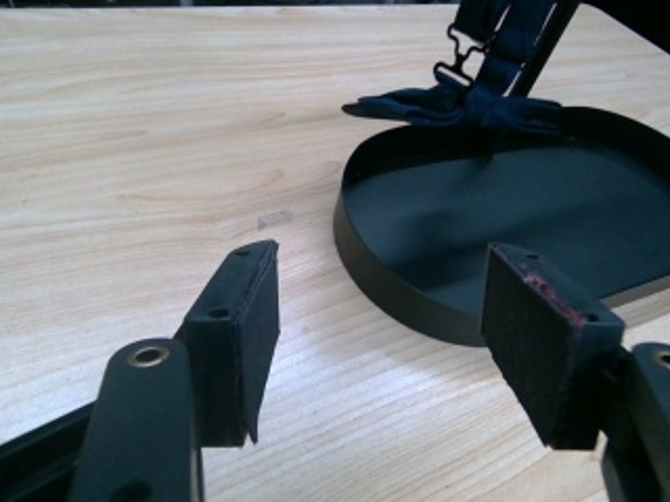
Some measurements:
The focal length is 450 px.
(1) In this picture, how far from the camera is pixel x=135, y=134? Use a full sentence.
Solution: The camera is separated from pixel x=135, y=134 by 29.3 cm.
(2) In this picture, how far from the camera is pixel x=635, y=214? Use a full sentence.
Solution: The camera is separated from pixel x=635, y=214 by 33.1 cm.
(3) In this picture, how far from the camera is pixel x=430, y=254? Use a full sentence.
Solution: The camera is separated from pixel x=430, y=254 by 26.8 cm.
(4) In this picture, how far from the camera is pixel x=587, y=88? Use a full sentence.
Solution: The camera is separated from pixel x=587, y=88 by 45.3 cm.
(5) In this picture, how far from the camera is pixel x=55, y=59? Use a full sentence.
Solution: The camera is separated from pixel x=55, y=59 by 32.7 cm.
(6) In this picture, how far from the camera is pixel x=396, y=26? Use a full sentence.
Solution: The camera is separated from pixel x=396, y=26 by 46.8 cm.
